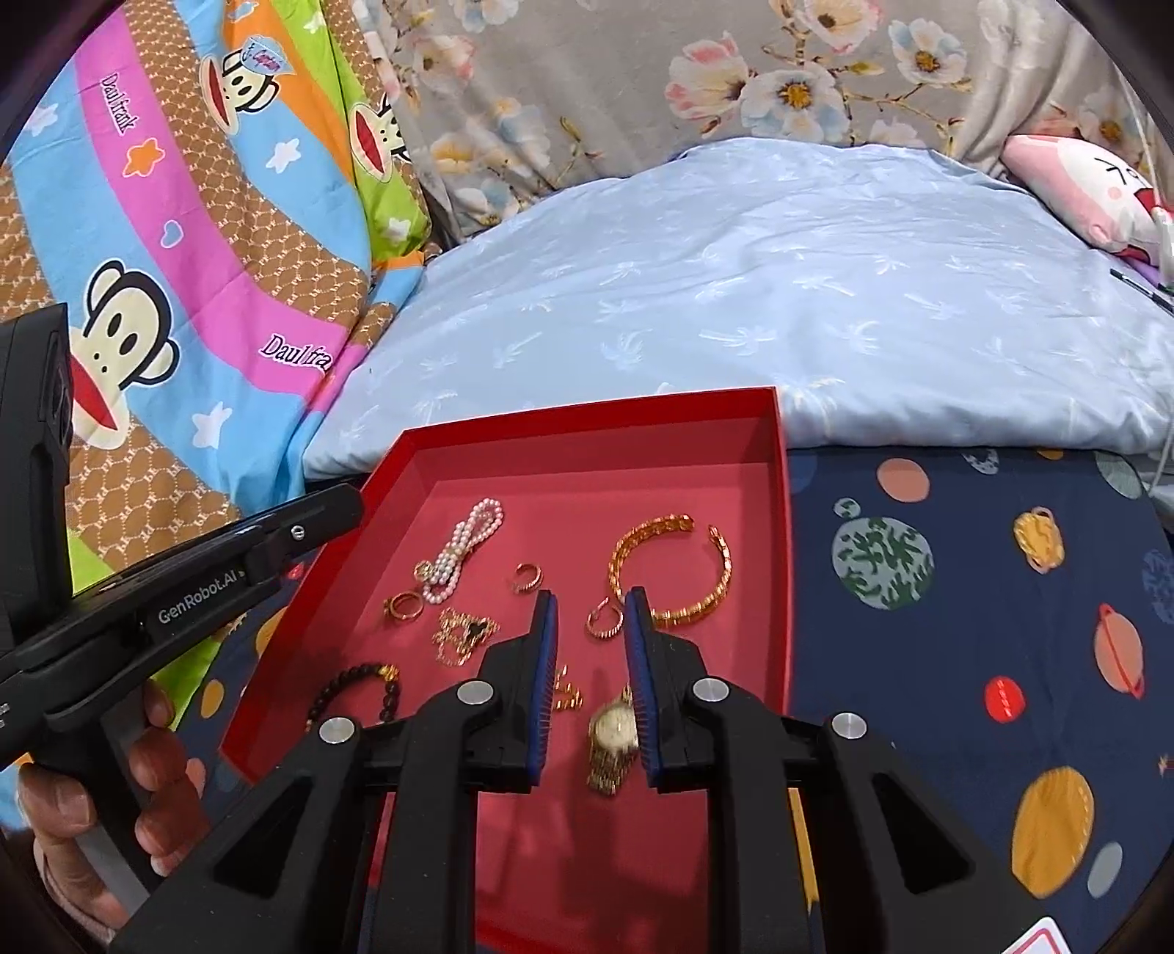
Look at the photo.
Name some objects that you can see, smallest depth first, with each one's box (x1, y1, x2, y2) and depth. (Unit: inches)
- red tray: [222, 388, 792, 954]; 5.0 in
- gold watch: [588, 687, 639, 796]; 6.0 in
- gold earring: [552, 665, 583, 711]; 7.1 in
- black bead bracelet: [307, 663, 401, 729]; 8.2 in
- gold bracelet: [608, 514, 732, 626]; 8.9 in
- pearl bracelet: [413, 498, 503, 605]; 9.6 in

